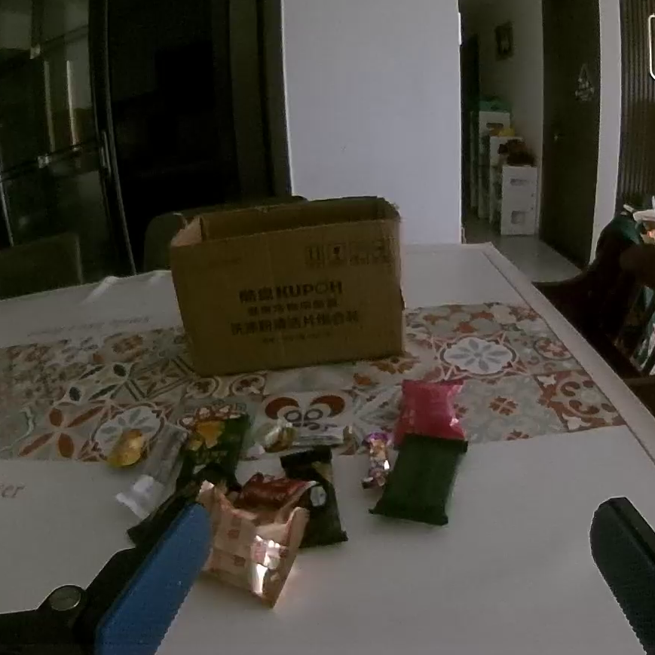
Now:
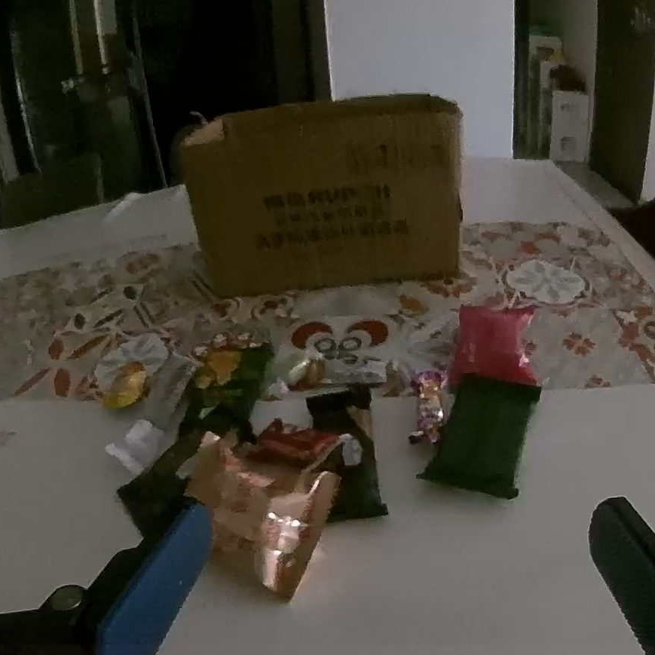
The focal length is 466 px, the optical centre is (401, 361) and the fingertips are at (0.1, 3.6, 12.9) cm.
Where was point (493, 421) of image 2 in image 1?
[429, 467]
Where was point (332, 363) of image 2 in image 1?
[299, 430]
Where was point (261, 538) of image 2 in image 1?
[251, 556]
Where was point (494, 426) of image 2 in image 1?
[430, 472]
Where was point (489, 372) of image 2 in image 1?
[426, 432]
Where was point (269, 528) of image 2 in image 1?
[257, 548]
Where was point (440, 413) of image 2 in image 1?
[386, 464]
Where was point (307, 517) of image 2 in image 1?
[285, 541]
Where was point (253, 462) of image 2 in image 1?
[240, 505]
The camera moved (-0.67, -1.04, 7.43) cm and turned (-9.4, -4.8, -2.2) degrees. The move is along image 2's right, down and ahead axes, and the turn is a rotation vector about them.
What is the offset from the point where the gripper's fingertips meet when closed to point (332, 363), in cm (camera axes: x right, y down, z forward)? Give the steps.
Same point in image 1: (299, 430)
Lens distortion: too large to triangulate
Estimated depth ≈ 31.6 cm
Right of the camera = (x − centre x) × depth ÷ focal length = (332 − 401) × 31.6 ÷ 466 = -4.7 cm
Down from the camera = (y − centre y) × depth ÷ focal length = (363 − 361) × 31.6 ÷ 466 = 0.1 cm
Offset = (right, down, depth) − fingertips = (-4.7, 0.1, 31.6) − (0.1, 3.6, 12.9) = (-4.8, -3.5, 18.7) cm
Between the fingers? no
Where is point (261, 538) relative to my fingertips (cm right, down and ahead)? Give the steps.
Same point in image 1: (251, 556)
Lens distortion: too large to triangulate
Estimated depth ≈ 19.0 cm
Right of the camera ≈ -6.2 cm
Down from the camera ≈ 7.9 cm
Offset = (right, down, depth) − fingertips = (-6.2, 7.9, 19.0) − (0.1, 3.6, 12.9) = (-6.3, 4.3, 6.1) cm
Between the fingers? no
